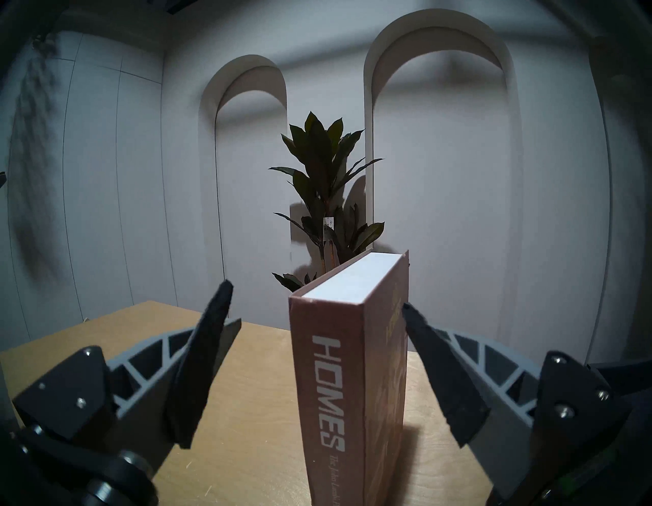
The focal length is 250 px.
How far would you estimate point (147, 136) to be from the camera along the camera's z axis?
1762 mm

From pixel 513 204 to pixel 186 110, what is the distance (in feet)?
7.609

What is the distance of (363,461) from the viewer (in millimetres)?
125

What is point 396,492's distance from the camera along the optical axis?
23.5 cm

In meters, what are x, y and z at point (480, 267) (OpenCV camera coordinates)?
(0.913, 0.079, 1.368)

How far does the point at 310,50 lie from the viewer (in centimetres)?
135.5

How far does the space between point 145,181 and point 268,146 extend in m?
1.025

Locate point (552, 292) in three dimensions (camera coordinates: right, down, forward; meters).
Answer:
(1.159, 0.196, 1.071)

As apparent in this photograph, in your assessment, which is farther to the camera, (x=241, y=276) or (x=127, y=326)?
(x=241, y=276)

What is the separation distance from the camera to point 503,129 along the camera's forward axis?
120.3 centimetres

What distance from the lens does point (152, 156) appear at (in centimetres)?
183.4

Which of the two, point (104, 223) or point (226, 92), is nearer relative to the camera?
point (104, 223)

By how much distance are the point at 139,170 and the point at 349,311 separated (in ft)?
7.453

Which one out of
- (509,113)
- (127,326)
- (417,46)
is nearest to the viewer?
(127,326)

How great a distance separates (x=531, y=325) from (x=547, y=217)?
553mm

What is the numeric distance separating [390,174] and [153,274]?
6.467ft

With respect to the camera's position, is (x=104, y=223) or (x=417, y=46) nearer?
(x=417, y=46)

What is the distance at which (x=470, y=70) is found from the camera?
1.213m

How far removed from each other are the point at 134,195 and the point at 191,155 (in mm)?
534

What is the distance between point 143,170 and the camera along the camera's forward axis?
5.820 feet

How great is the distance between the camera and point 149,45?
5.203 feet

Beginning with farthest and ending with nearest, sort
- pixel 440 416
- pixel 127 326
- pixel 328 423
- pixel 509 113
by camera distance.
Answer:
pixel 509 113, pixel 127 326, pixel 440 416, pixel 328 423

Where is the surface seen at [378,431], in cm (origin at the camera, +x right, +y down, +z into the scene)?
(3.7, 11.7, 15.1)
